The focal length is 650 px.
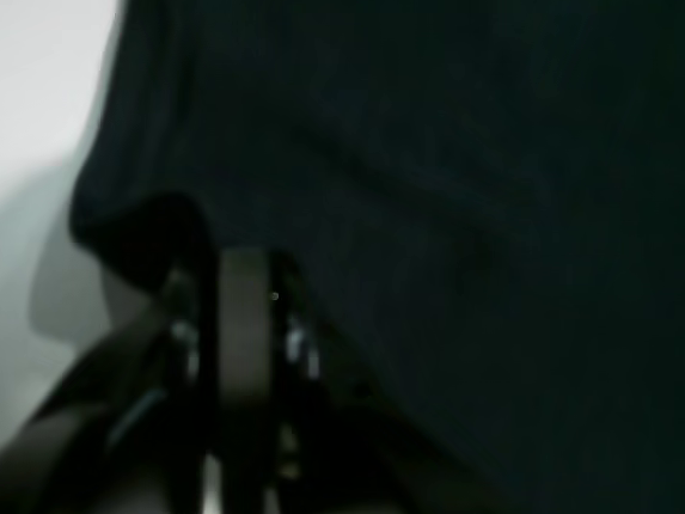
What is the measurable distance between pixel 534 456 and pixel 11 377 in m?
0.133

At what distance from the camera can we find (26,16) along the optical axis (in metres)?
0.175

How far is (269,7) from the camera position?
7.48 inches

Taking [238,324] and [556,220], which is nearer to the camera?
[238,324]

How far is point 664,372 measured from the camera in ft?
0.607

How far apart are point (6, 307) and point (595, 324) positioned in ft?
0.503

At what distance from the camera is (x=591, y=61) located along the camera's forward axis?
0.676ft

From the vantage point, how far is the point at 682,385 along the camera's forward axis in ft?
0.608

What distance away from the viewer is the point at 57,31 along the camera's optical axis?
6.91 inches

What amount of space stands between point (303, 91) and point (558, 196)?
76 millimetres

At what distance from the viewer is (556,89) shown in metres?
0.201

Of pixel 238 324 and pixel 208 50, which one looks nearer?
pixel 238 324

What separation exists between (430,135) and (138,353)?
12.4 cm

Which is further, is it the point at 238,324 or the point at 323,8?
the point at 323,8

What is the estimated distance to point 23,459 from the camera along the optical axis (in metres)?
0.064

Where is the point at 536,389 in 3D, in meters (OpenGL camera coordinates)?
(0.048, -0.034, -0.176)

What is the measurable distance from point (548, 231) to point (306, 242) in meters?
0.066

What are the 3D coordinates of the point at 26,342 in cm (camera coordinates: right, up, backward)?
(-7.8, -2.1, -15.0)

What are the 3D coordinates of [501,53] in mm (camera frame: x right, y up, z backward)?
(44, 58, -201)

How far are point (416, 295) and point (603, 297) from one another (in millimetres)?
51

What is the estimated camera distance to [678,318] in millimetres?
190
